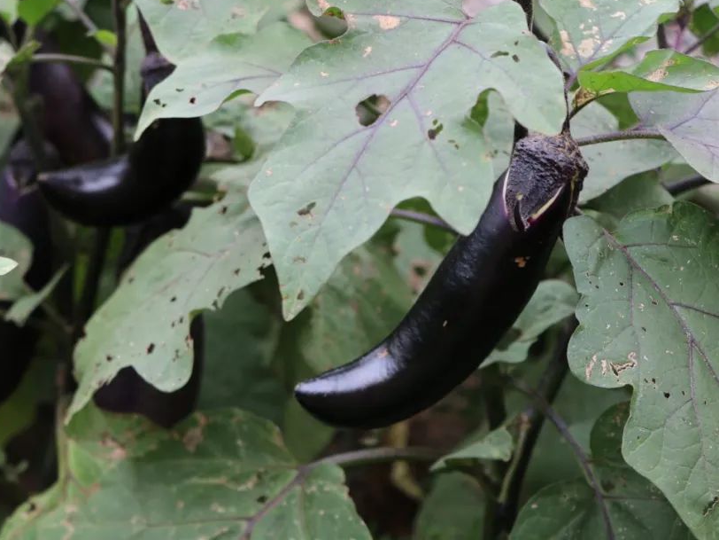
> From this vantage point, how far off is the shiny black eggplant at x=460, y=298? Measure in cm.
73.7cm.
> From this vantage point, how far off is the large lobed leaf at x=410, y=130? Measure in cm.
68.7cm.
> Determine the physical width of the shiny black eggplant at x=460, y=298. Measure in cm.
4.7cm.
